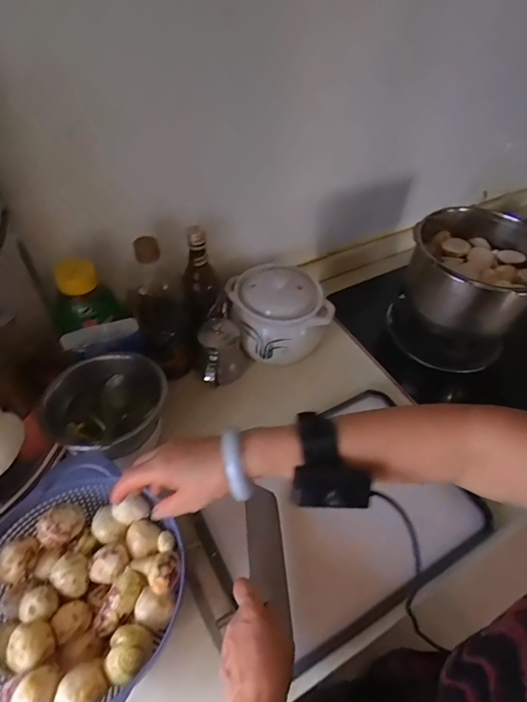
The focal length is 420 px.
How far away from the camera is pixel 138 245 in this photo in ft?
1.918

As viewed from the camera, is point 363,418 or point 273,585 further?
point 273,585

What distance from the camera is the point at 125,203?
37.81 inches

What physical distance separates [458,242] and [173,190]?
0.565 metres

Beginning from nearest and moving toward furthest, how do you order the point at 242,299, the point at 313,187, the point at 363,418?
1. the point at 363,418
2. the point at 242,299
3. the point at 313,187

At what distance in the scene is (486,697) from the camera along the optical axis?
249mm

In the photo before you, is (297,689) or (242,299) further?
(242,299)

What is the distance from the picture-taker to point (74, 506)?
53.2 cm

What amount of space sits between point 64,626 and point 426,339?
684 millimetres

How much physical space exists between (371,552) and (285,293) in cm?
41.6

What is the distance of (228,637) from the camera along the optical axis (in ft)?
1.365

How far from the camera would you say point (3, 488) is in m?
0.566

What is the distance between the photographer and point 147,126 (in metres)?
0.800

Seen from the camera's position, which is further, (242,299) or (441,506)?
(242,299)

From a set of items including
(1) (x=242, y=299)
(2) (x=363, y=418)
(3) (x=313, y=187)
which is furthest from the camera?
(3) (x=313, y=187)

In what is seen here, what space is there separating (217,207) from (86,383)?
428 millimetres

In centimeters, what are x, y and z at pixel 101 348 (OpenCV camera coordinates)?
(-24.0, -0.4, 62.6)

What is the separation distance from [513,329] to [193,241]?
1.937 feet

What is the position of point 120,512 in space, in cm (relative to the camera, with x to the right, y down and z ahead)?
(-17.5, 19.7, 51.5)

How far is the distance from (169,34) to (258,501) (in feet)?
2.369

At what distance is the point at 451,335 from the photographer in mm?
746

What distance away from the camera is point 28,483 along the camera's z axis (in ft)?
1.922

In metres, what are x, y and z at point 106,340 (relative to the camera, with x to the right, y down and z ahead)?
(-0.233, -0.015, 0.625)
